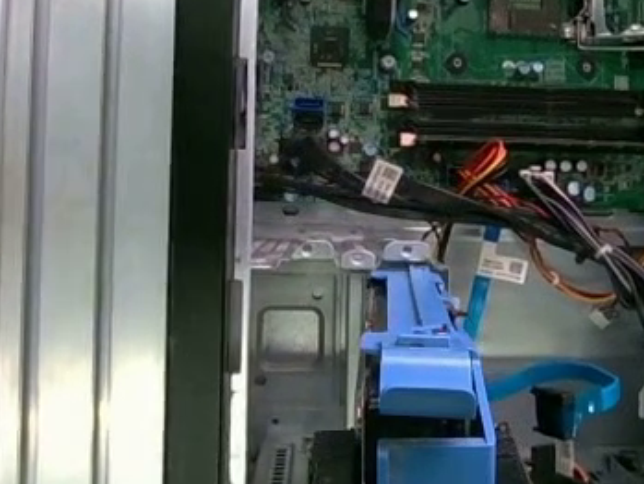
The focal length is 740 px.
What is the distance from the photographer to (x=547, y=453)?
297mm

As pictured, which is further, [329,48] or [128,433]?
[128,433]

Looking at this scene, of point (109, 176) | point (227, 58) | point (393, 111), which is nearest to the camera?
point (227, 58)

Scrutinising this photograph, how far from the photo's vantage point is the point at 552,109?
395 millimetres

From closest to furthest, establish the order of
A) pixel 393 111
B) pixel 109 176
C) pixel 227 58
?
pixel 227 58 < pixel 393 111 < pixel 109 176

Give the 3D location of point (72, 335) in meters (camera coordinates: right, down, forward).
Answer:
(-0.137, 0.051, 0.423)

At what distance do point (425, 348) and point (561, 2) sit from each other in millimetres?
318

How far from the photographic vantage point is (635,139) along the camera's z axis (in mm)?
394

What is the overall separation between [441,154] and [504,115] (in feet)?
0.13

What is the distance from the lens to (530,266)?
423mm

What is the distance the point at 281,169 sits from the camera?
14.52 inches

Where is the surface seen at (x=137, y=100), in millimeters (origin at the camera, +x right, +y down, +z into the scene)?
(-103, -80, 414)

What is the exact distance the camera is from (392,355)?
136 millimetres

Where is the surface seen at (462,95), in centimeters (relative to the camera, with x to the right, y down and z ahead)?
(7.7, -8.1, 39.5)

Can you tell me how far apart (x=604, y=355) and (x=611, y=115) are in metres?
0.14

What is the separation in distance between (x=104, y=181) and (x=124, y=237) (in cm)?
3.3

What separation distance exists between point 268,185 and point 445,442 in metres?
0.28

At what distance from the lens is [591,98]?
395mm

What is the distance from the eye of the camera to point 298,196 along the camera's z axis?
40.5 centimetres

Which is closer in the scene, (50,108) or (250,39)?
(250,39)

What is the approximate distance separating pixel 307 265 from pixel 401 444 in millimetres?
285

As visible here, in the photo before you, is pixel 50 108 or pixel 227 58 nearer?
pixel 227 58

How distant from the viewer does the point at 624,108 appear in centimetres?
39.5
